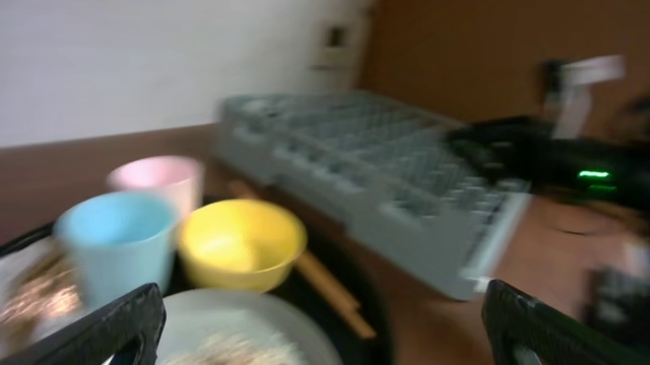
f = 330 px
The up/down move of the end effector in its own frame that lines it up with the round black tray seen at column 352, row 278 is 186 mm down.
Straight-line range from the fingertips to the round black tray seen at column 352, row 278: 285 mm.
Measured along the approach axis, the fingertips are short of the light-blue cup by 172 mm.
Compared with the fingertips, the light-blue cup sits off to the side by 188 mm left.
